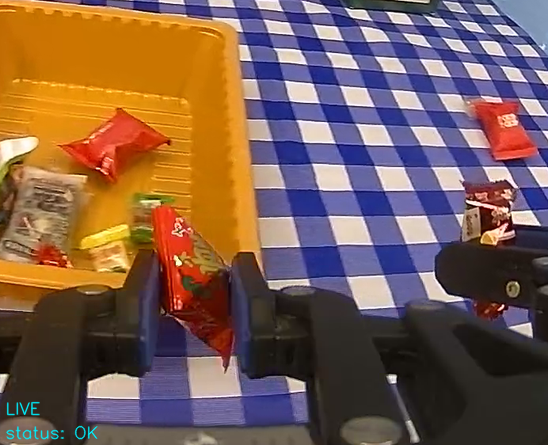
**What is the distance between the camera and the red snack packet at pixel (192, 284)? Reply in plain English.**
The red snack packet at pixel (192, 284) appears at a camera distance of 141 mm.

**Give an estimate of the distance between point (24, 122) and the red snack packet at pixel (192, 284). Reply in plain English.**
Straight-line distance, point (24, 122) to the red snack packet at pixel (192, 284): 350 mm.

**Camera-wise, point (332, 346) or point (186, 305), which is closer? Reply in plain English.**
Comparing point (332, 346) with point (186, 305), the nearer to the camera is point (332, 346).

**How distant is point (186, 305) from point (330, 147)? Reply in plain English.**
The estimated distance from point (186, 305) to point (330, 147) is 371 mm.

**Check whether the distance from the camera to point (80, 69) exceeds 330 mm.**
Yes.

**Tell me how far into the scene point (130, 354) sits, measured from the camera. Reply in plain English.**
In camera coordinates, point (130, 354) has a depth of 97 mm.

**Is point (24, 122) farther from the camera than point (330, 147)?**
No.

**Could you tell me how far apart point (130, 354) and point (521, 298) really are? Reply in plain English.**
Point (130, 354) and point (521, 298) sit about 126 mm from each other.

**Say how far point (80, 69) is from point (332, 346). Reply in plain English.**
A straight line from point (80, 69) to point (332, 346) would be 438 mm long.

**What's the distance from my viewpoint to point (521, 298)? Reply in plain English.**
Point (521, 298) appears at a camera distance of 173 mm.

